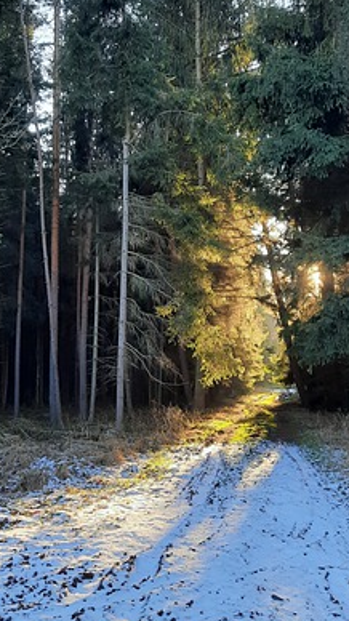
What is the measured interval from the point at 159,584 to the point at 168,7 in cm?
1843

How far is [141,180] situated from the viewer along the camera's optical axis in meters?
17.1

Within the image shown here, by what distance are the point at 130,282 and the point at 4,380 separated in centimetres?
1530

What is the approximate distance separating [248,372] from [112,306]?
5.35 m

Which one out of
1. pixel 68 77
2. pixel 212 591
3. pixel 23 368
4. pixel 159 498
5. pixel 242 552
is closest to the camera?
pixel 212 591

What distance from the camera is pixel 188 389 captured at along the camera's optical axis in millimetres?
19558

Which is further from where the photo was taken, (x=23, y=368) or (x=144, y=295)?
(x=23, y=368)

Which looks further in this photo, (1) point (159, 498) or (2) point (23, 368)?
(2) point (23, 368)

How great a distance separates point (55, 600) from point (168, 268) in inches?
506

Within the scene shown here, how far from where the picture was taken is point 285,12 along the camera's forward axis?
13482mm

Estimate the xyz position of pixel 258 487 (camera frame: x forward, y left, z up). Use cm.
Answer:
(848, -123, -260)

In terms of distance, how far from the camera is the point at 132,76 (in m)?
13.1

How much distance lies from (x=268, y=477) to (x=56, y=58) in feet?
40.1

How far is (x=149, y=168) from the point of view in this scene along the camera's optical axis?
586 inches

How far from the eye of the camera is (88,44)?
42.7 feet

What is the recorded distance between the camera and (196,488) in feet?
28.0

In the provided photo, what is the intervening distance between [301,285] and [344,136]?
3.58m

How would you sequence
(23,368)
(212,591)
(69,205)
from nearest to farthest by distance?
(212,591) < (69,205) < (23,368)

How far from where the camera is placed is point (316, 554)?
5624mm

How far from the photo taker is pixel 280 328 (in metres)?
17.9

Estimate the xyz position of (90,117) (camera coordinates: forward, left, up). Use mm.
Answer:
(17249, 2659, 6105)

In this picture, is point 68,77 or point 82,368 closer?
point 68,77

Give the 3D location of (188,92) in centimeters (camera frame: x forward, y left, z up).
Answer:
(1549, -38, 619)
